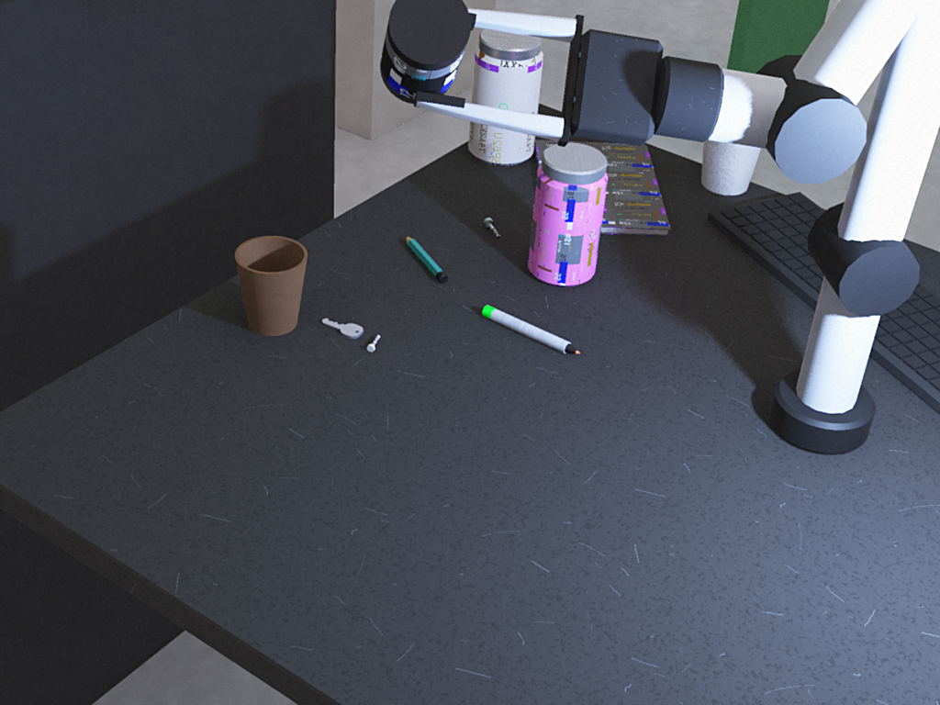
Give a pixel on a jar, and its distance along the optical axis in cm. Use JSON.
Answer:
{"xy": [567, 215], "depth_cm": 141.7}

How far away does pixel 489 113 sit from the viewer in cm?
102.7

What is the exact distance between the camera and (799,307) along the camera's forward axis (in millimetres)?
1472

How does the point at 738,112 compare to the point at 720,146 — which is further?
the point at 720,146

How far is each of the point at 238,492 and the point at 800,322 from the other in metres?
0.612

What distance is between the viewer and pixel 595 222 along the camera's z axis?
143.5 centimetres

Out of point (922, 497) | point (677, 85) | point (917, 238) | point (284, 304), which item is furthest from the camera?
point (917, 238)

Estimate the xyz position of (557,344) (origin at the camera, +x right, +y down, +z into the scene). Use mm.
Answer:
(85, -8, 1374)

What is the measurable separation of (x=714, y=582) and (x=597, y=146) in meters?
0.727

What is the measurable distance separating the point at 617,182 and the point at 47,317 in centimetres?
71.6

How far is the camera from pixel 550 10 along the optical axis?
14.744 feet

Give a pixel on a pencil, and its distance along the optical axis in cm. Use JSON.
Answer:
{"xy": [427, 261], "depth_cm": 148.0}

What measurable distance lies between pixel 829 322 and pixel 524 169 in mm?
550

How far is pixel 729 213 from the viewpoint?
158.8cm

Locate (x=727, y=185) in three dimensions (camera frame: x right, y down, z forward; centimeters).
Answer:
(29.9, -19.4, 164.9)

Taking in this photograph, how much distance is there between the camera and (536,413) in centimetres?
129.8

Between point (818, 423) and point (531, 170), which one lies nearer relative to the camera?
point (818, 423)

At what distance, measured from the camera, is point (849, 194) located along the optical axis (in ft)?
3.837

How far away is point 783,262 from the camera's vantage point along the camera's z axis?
59.48 inches
